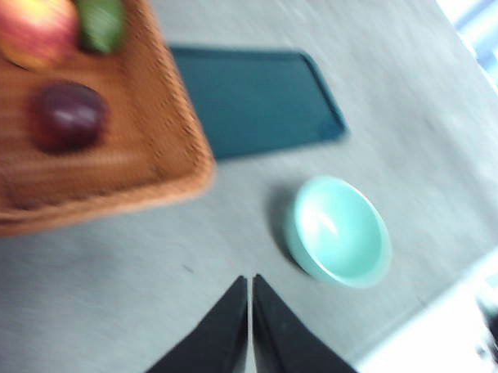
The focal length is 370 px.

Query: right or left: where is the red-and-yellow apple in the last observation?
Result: left
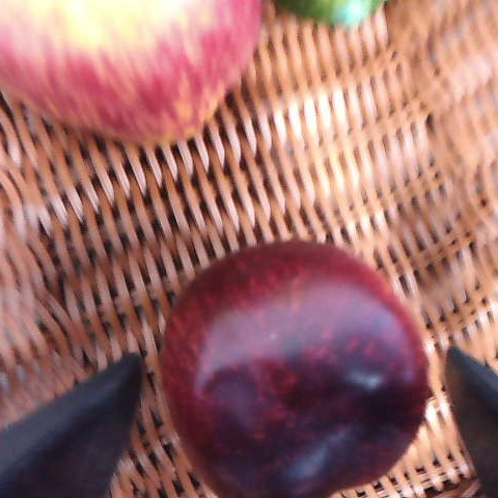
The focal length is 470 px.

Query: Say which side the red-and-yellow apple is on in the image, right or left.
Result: left
